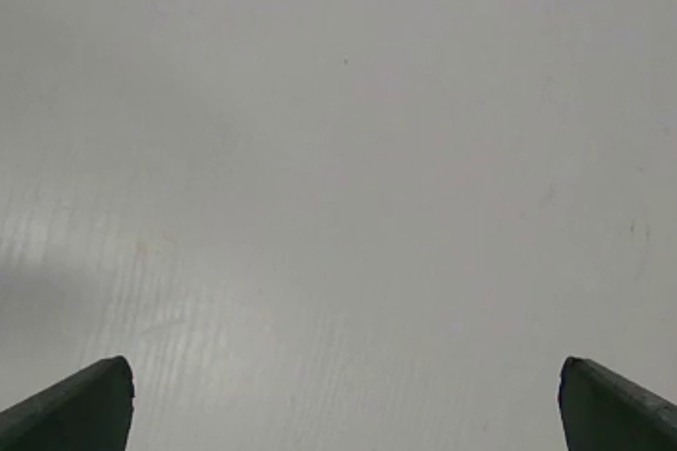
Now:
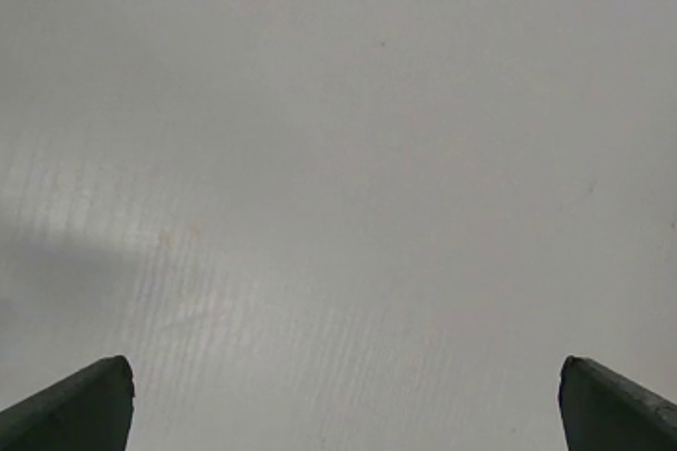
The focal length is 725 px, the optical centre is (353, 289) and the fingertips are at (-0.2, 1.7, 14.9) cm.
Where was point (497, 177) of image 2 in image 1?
[459, 186]
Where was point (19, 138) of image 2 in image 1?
[0, 154]
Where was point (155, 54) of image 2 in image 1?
[128, 74]
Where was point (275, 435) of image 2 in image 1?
[252, 434]
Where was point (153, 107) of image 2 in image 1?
[128, 124]
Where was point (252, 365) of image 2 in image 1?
[229, 367]
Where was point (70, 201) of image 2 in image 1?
[51, 212]
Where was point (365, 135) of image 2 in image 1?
[331, 148]
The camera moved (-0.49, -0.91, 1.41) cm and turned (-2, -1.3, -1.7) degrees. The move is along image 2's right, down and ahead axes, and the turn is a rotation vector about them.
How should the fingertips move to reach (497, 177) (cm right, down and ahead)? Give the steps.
Match in image 1: (459, 186)
Lens distortion: small
Without the rotation = (459, 186) rotated by (2, 1.3, 1.7) degrees = (480, 163)
Shift in x = 480 - 497 = -17 px
Pixels from centre = 480 - 353 = 127 px
Depth = (focal length · move right - pixels from centre · move ahead) / shift = (725 · (-0.49) - 127 · 1.41) / (-17) = (-355.25 - 179.07) / (-17) = -534.32 / (-17) = 31.4 cm
Right of the camera = (x - centre x) · depth / focal length = (497 - 353) · 31.4 / 725 = 6.2 cm
Down from the camera = (y - centre y) · depth / focal length = (177 - 289) · 31.4 / 725 = -4.9 cm
Offset = (right, down, depth) - fingertips = (6.2, -4.9, 31.4) - (-0.2, 1.7, 14.9) = (6.4, -6.6, 16.5) cm
Would the fingertips close on that exact spot? no
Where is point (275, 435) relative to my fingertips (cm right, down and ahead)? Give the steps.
Match in image 1: (252, 434)
Lens distortion: small
Without the rotation = (252, 434) rotated by (2, 1.3, 1.7) degrees = (265, 405)
Shift in y = 405 - 435 = -30 px
Pixels from centre = 405 - 289 = 116 px
Depth = (focal length · move down - pixels from centre · move ahead) / shift = (725 · (-0.91) - 116 · 1.41) / (-30) = (-659.75 - 163.56) / (-30) = -823.31 / (-30) = 27.4 cm
Right of the camera = (x - centre x) · depth / focal length = (275 - 353) · 27.4 / 725 = -2.9 cm
Down from the camera = (y - centre y) · depth / focal length = (435 - 289) · 27.4 / 725 = 5.5 cm
Offset = (right, down, depth) - fingertips = (-2.9, 5.5, 27.4) - (-0.2, 1.7, 14.9) = (-2.7, 3.8, 12.5) cm
Would the fingertips close on that exact spot? no
